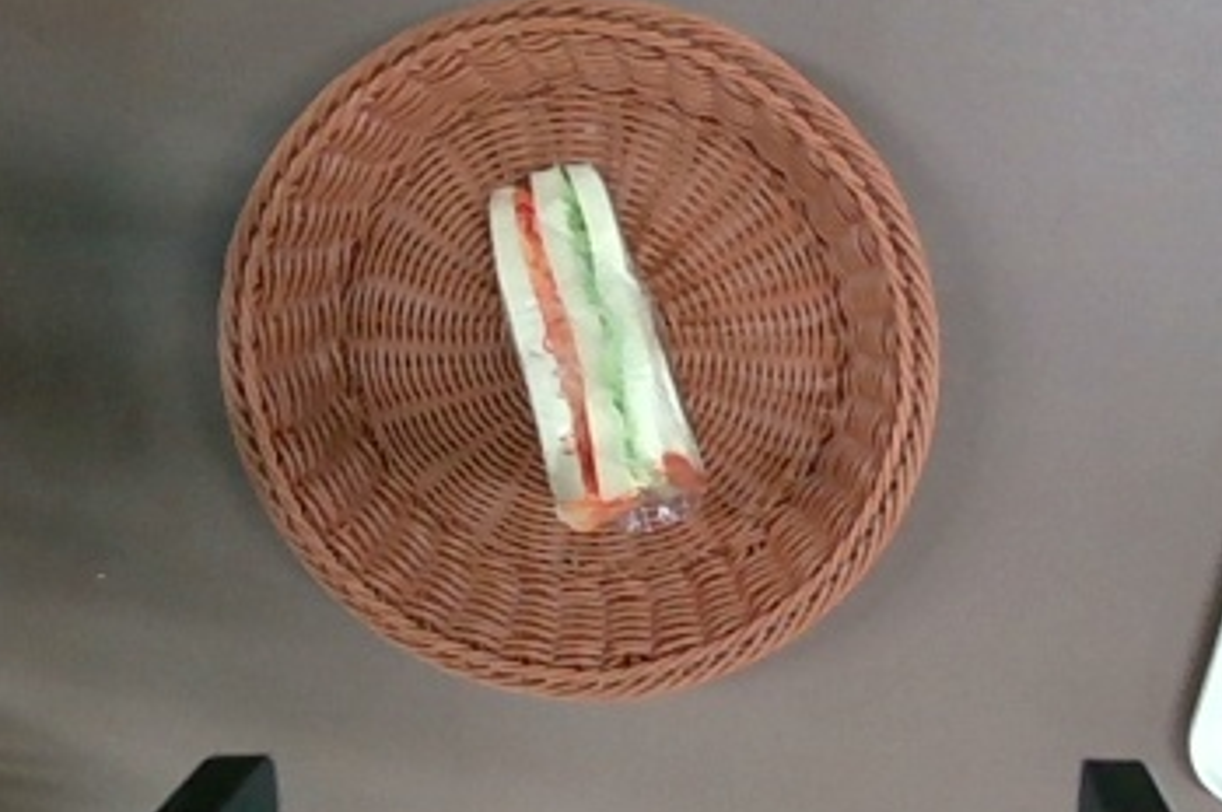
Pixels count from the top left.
Operator: Which side of the image, left or right, is farther from the basket at x=358, y=365?
Robot: right
Operator: A card covers exactly one half of the image, right or left. Which half must it be if the part of the basket at x=358, y=365 is hidden?
Robot: left
